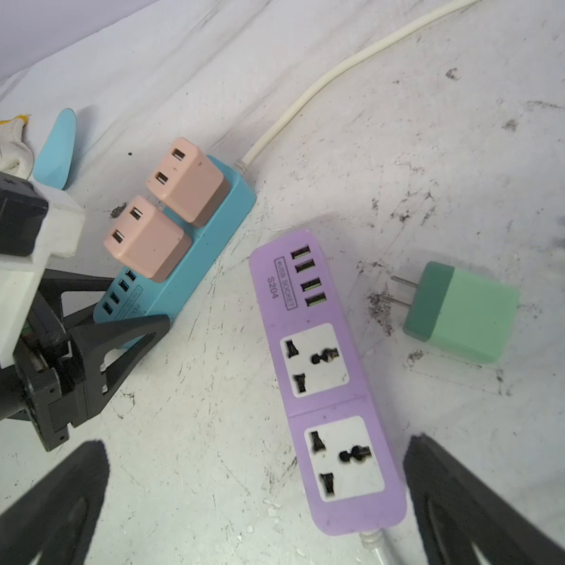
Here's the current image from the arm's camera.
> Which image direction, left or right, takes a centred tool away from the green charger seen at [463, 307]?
left
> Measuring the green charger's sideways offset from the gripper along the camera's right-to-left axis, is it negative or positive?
negative
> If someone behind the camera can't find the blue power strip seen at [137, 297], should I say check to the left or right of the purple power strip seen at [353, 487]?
left
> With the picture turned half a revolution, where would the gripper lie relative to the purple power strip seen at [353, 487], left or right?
right
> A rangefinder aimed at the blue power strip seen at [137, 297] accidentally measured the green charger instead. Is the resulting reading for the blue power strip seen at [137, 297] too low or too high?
too low
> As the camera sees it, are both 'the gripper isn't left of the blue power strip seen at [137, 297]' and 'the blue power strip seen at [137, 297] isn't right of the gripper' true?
yes
